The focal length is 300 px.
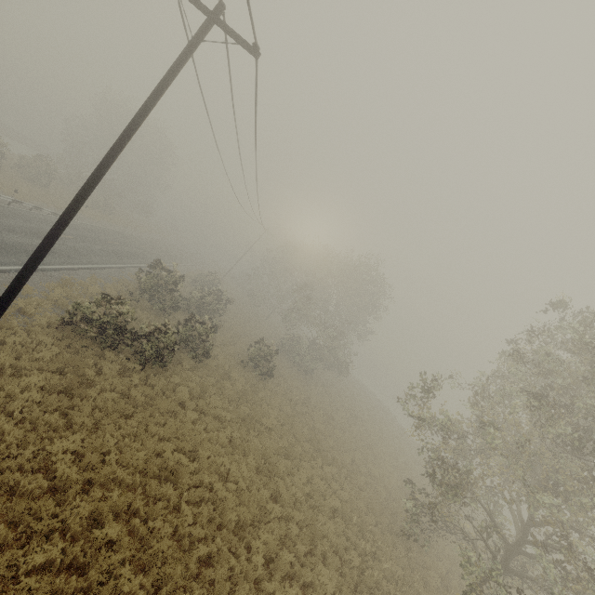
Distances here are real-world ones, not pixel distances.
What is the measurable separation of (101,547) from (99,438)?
2885 millimetres

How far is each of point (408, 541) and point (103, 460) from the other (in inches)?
618

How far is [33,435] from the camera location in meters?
7.87

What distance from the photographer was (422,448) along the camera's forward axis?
14273 millimetres

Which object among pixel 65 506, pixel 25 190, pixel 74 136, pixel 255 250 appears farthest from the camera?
pixel 255 250

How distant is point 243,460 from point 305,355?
1893 centimetres

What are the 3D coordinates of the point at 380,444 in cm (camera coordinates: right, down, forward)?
(777, 1375, 2777)

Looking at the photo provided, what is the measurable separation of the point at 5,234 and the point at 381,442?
104 ft

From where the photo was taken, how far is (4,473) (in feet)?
23.5

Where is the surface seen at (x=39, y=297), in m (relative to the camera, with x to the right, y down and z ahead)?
(-12.34, 0.02, 14.23)

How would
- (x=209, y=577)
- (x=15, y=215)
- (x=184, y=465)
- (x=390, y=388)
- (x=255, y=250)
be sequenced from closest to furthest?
(x=209, y=577) < (x=184, y=465) < (x=15, y=215) < (x=255, y=250) < (x=390, y=388)

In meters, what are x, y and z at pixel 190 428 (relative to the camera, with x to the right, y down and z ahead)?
(-4.51, 5.48, 12.49)

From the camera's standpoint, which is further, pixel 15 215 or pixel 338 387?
pixel 338 387

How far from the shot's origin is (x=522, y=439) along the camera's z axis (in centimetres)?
1057

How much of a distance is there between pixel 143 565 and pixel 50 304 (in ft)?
40.2

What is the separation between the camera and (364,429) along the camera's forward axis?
92.1 ft

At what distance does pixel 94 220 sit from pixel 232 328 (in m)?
20.8

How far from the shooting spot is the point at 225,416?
15.8m

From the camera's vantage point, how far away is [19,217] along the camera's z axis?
67.8 feet

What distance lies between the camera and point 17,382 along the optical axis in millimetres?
9180

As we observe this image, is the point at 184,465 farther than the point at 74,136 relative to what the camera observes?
No
